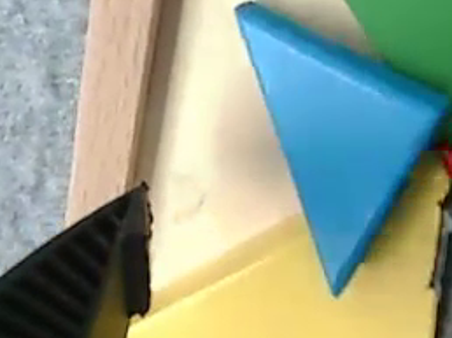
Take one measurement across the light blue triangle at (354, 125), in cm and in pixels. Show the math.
Real size ≈ 2.5 cm
Opposite edges: (283, 151), (445, 94)
Apparent size = √((445 − 283)² + (151 − 94)²) = 172 px
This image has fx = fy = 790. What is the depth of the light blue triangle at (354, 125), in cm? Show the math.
Depth = focal length × real size ÷ apparent size = 790 × 2.5 ÷ 172 = 11.5 cm
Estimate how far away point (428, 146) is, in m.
0.12
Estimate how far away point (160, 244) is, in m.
0.14
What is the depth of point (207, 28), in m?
0.13
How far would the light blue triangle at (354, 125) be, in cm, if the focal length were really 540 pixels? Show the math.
Depth = focal length × real size ÷ apparent size = 540 × 2.5 ÷ 172 = 7.8 cm
